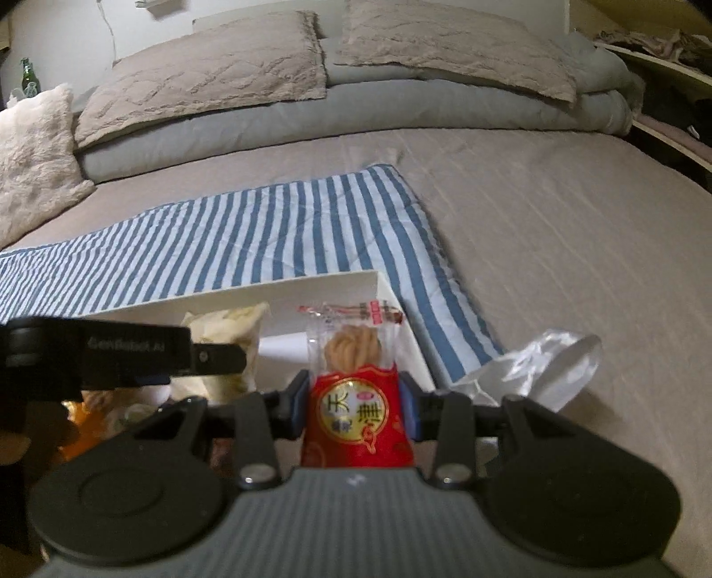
**In this image, is the spot at (112, 210) over 9 inches away from the camera? (yes/no)**
yes

**In this image, is the spot at (504, 277) over 29 inches away from the camera? (yes/no)**
no

**In this image, is the spot at (524, 435) over 2 inches away from the camera? (yes/no)**
yes

